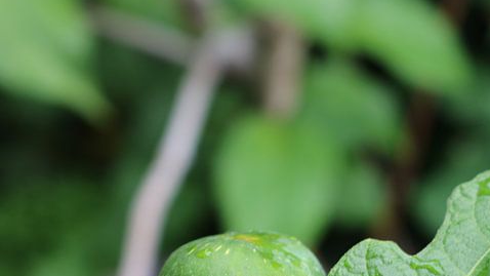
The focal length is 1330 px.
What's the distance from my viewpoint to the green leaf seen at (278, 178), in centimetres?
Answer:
65.2 cm.
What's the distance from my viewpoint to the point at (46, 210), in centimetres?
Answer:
77.5 cm.
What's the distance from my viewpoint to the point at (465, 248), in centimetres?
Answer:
31.9 cm.
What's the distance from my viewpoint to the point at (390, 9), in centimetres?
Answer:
72.3 cm.
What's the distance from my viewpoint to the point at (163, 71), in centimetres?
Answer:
77.7 cm.
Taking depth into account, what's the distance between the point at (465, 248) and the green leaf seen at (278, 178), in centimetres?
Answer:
34.4 cm.
